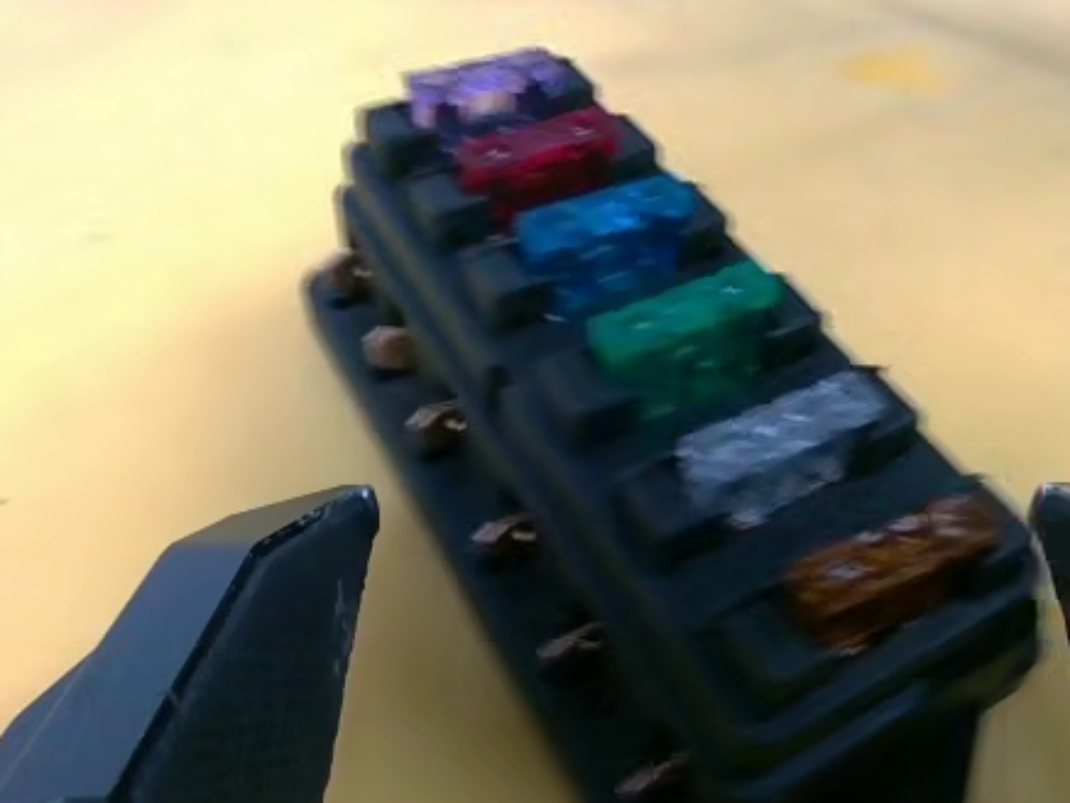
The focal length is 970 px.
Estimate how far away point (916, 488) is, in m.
0.10
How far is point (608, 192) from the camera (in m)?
0.12
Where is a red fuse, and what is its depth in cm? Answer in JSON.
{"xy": [552, 160], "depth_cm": 12.6}
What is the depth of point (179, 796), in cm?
6.1
